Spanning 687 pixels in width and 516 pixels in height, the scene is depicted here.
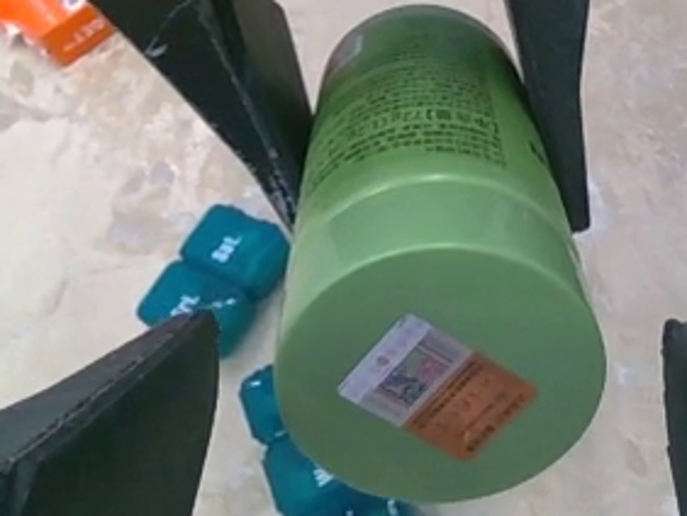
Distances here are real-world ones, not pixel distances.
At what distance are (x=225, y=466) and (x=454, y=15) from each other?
0.221 m

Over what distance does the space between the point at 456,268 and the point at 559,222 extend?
27 millimetres

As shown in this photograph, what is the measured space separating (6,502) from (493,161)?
0.088m

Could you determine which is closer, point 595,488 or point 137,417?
point 137,417

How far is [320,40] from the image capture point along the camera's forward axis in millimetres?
470

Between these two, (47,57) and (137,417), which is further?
(47,57)

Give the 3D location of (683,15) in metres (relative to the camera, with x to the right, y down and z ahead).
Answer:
(0.155, -0.111, 0.411)

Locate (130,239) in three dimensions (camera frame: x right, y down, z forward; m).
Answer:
(-0.093, -0.009, 0.443)

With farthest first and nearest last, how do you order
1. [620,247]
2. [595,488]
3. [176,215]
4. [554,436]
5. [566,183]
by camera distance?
1. [176,215]
2. [620,247]
3. [595,488]
4. [566,183]
5. [554,436]

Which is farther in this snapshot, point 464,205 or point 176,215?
point 176,215

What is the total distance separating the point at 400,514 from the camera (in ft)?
1.044

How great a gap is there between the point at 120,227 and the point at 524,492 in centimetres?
22.2

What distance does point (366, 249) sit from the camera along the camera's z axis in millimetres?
133

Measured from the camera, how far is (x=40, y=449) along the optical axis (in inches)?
3.93

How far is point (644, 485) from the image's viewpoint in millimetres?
318

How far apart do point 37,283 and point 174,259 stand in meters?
0.065

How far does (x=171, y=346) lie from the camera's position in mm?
136

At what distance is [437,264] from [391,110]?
0.154 feet

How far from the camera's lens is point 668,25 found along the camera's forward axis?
0.411 m

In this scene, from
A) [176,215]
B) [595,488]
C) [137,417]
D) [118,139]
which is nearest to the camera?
[137,417]

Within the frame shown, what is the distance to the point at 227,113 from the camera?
187 mm

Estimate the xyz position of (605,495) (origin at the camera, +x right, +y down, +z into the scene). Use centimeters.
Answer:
(9.0, 8.1, 32.1)

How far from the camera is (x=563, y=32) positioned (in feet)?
0.567
